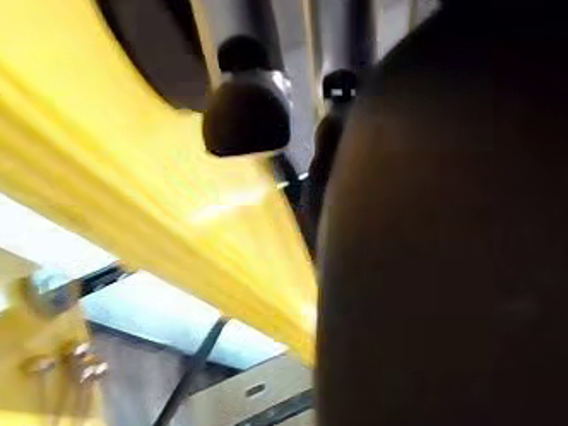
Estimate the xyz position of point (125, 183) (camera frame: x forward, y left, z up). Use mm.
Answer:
(311, 81, 14)

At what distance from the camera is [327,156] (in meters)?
0.102

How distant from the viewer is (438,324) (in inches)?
2.09

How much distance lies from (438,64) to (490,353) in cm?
3.6

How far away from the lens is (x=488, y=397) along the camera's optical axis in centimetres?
4.7

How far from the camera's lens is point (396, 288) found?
0.058 m

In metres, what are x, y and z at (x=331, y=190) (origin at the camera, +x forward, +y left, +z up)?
(0.074, -0.007, 0.003)

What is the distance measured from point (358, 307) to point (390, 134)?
2.2 cm

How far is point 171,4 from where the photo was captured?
395 mm

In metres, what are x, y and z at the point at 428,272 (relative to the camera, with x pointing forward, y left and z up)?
(0.056, -0.015, -0.006)

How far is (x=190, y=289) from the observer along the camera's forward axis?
0.426 m

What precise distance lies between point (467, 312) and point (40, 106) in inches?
9.65

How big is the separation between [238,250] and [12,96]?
0.730ft

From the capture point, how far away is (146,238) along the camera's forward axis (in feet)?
1.163

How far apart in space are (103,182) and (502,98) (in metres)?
0.268

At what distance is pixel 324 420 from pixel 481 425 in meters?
0.020

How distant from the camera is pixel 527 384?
0.149ft

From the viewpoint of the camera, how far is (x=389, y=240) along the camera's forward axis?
0.060m
